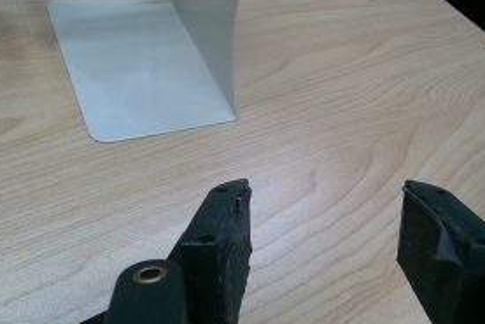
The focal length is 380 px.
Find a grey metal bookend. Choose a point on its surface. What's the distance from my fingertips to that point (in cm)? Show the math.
Where the fingertips would meet: pixel (323, 211), depth ≈ 11.2 cm
Grey metal bookend: pixel (146, 48), depth ≈ 25.6 cm
Ahead = object depth - fingertip depth = 25.6 - 11.2 = 14.4 cm
Right of the fingertips ≈ -10.6 cm
Down from the fingertips ≈ -10.2 cm
Total distance = √(ahead² + right² + down²) = √(14.4² + (-10.6)² + (-10.2)²) = 20.6 cm
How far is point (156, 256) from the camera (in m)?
0.17
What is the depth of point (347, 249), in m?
0.20
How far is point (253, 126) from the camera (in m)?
0.24
